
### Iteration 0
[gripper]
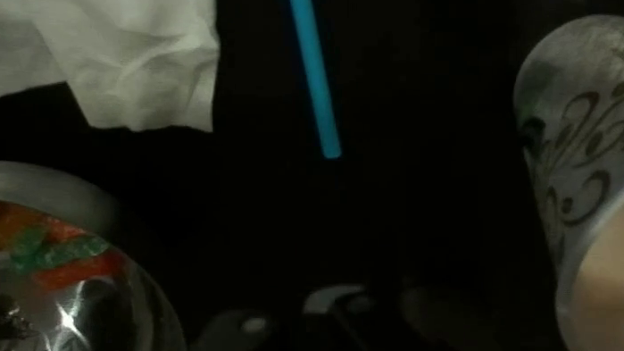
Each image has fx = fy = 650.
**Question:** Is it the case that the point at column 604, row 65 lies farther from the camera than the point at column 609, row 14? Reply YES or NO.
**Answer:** NO

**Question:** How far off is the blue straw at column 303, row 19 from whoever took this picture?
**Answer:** 234 mm

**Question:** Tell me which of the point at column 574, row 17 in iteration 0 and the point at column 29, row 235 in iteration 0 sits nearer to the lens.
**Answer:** the point at column 574, row 17 in iteration 0


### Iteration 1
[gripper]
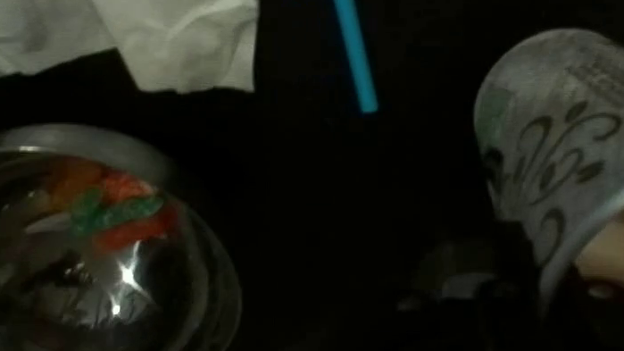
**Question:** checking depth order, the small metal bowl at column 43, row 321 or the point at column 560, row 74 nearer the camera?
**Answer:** the point at column 560, row 74

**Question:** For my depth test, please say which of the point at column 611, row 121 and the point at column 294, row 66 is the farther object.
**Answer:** the point at column 294, row 66

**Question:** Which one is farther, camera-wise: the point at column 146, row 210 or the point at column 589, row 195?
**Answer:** the point at column 146, row 210

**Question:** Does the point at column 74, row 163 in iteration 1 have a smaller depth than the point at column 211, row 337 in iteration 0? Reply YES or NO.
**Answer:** NO

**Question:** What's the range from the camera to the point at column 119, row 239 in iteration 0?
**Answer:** 218 mm

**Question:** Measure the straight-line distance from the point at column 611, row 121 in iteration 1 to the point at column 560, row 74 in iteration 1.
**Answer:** 40 mm

